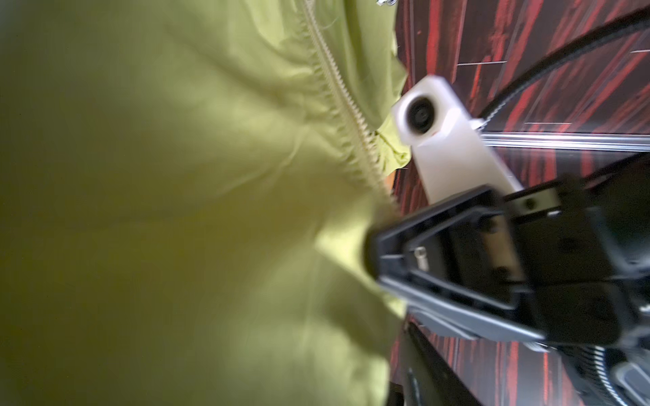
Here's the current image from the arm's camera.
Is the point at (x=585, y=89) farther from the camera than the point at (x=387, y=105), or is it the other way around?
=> point at (x=585, y=89)
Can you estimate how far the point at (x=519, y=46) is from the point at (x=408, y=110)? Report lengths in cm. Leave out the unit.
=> 62.4
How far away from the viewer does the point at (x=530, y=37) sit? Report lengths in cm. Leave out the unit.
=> 51.1
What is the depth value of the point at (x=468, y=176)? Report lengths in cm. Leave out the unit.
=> 13.6
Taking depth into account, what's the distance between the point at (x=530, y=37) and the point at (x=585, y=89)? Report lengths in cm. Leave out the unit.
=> 22.5
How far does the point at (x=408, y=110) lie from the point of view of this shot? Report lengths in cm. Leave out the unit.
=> 14.3
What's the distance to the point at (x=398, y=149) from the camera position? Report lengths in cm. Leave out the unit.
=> 48.2
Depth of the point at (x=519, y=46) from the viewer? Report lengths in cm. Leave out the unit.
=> 53.4
